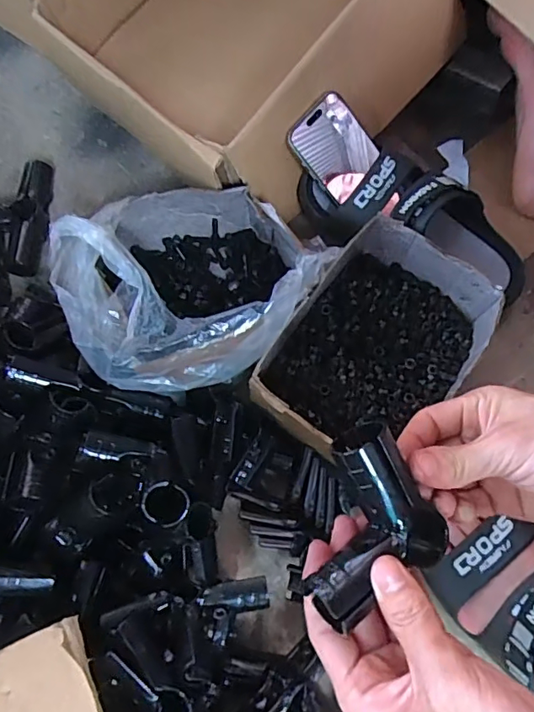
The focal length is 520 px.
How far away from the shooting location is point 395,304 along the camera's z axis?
0.509 meters

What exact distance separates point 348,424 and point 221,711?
0.244m

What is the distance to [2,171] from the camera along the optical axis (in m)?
0.611

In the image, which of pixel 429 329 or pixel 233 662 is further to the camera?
pixel 429 329

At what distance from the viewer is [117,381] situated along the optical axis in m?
0.417

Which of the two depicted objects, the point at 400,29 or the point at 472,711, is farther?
the point at 400,29

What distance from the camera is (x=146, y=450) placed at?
0.414 m

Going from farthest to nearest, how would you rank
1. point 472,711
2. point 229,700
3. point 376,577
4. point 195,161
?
point 195,161 → point 229,700 → point 376,577 → point 472,711

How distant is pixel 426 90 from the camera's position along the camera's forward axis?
57.7 cm

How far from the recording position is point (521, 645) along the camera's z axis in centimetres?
39.1

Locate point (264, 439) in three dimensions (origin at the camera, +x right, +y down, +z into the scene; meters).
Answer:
(-0.002, 0.076, 0.469)

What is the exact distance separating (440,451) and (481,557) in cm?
18.8

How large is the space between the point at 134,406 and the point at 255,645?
0.227m

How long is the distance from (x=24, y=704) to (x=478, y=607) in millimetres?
339

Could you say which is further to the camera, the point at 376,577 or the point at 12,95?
the point at 12,95

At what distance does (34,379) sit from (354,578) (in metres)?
0.288

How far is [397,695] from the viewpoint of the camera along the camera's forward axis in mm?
251

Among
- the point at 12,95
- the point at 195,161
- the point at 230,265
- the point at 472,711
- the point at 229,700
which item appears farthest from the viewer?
the point at 12,95

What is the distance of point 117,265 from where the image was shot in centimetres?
42.6

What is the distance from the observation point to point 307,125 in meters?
0.487

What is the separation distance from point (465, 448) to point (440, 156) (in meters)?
0.440

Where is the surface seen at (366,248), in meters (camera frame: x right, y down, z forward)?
(0.102, -0.109, 0.527)

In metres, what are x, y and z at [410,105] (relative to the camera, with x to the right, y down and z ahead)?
(0.163, -0.284, 0.586)
